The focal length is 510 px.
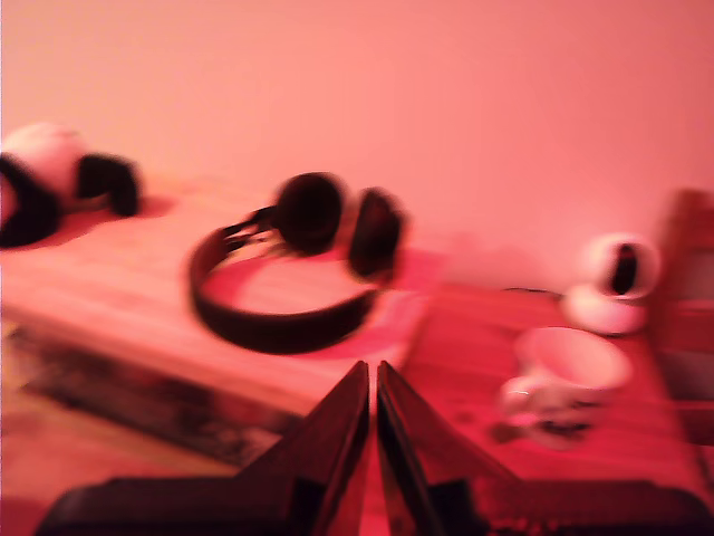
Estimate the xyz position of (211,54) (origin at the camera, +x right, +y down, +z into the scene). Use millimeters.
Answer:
(-193, -272, 648)

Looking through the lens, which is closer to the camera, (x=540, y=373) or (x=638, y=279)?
(x=540, y=373)

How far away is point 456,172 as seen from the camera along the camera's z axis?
2.223 ft

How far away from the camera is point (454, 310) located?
68.3 cm

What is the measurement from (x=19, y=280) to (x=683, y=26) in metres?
0.704

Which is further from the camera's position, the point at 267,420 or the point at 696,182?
the point at 696,182

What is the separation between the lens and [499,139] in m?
0.650

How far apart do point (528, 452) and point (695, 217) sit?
0.383 meters

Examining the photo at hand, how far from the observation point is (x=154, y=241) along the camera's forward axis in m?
0.486

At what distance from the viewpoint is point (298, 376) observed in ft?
1.095

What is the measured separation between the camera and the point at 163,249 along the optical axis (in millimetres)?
474

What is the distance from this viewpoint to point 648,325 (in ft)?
2.289

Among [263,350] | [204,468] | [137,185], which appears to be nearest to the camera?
[263,350]

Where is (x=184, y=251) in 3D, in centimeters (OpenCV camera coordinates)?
(-16.6, -1.5, 47.3)

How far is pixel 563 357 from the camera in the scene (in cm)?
48.7

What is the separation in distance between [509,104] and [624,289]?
0.879 ft

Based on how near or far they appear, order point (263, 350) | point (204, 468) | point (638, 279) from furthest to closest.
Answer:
point (638, 279)
point (204, 468)
point (263, 350)

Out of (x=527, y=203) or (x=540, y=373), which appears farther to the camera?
(x=527, y=203)

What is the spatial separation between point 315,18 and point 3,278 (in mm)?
434

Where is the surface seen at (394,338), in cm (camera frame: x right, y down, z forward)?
(2.3, 5.3, 37.5)

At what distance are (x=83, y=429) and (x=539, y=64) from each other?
617mm

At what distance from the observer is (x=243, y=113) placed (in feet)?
2.227

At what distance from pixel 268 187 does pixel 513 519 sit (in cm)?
70.3
